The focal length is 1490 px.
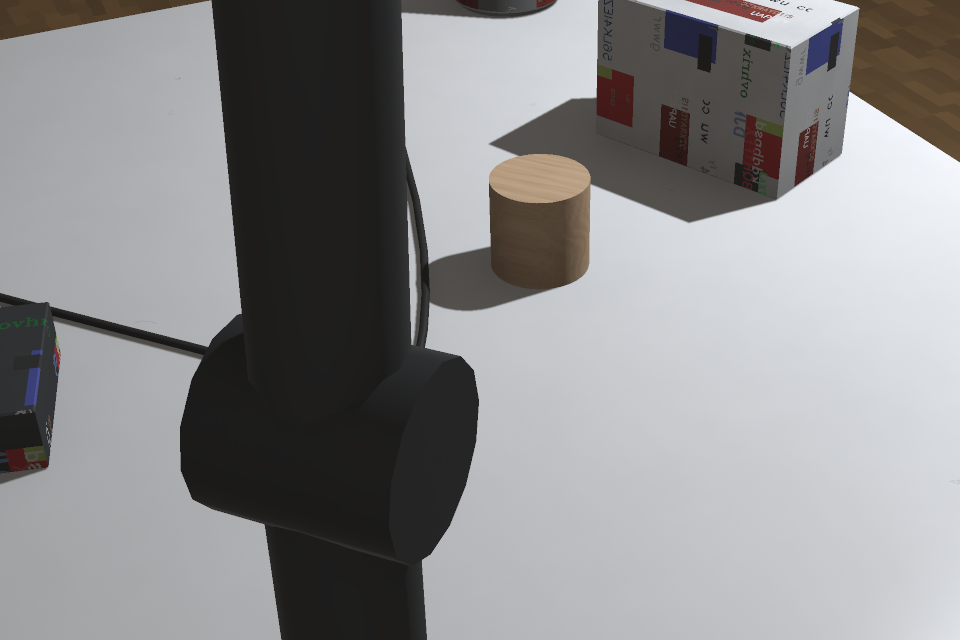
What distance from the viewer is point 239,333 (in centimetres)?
37.0

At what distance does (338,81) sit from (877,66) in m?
2.246

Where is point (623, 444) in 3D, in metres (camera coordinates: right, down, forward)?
(0.058, 0.050, 0.603)

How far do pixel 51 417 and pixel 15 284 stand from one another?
12.0cm

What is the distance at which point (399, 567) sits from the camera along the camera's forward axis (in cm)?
38.5

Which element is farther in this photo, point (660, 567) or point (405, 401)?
point (660, 567)

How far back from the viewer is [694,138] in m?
0.781

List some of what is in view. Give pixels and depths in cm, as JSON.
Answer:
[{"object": "box", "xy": [728, 84], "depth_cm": 75.0}]

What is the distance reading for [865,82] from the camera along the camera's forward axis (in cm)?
237.4

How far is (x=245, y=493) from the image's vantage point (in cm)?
36.3

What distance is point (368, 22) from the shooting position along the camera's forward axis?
0.308 metres

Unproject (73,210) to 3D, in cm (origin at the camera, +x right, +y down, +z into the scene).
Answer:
(-21.1, -5.7, 77.4)

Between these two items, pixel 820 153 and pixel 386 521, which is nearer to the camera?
pixel 386 521

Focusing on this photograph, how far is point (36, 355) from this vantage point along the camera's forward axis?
61.5cm

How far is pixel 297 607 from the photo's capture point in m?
0.389

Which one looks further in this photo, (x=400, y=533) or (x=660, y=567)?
(x=660, y=567)

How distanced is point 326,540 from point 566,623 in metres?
0.175

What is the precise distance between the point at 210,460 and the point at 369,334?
54 millimetres
